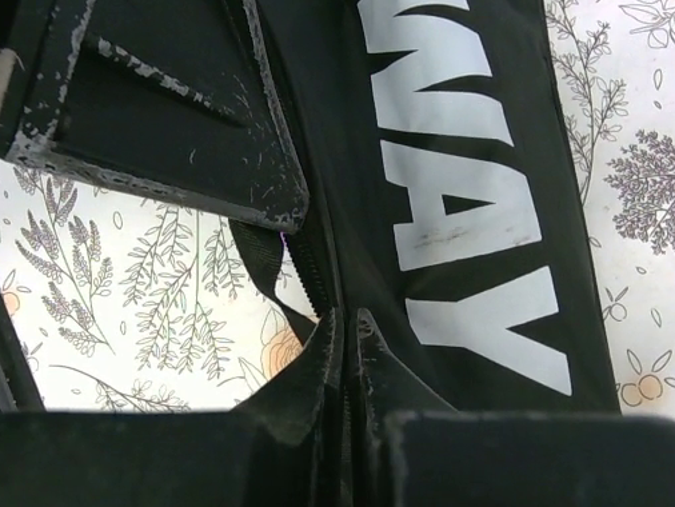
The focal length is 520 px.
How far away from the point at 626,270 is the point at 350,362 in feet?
0.51

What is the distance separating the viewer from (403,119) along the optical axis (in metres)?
0.18

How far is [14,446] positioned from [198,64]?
100 mm

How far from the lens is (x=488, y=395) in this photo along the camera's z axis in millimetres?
171

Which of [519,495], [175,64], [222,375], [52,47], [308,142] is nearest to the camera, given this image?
[519,495]

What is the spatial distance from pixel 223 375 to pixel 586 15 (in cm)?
21.9

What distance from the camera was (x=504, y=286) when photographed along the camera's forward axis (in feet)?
0.57

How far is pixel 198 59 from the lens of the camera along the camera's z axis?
0.12 metres

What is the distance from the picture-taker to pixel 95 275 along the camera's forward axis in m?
0.23

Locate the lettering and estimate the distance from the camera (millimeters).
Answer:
(466, 198), 177 millimeters

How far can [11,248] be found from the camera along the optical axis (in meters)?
0.24

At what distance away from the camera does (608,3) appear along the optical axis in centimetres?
22.1

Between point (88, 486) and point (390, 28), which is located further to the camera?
point (390, 28)

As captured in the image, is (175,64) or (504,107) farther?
(504,107)

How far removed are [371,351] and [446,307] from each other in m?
0.07

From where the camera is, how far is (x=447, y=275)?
0.578 ft

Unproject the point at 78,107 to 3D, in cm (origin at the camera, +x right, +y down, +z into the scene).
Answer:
(-5.0, -2.8, 10.1)

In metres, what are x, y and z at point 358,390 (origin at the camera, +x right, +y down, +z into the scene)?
(0.004, 0.024, 0.090)
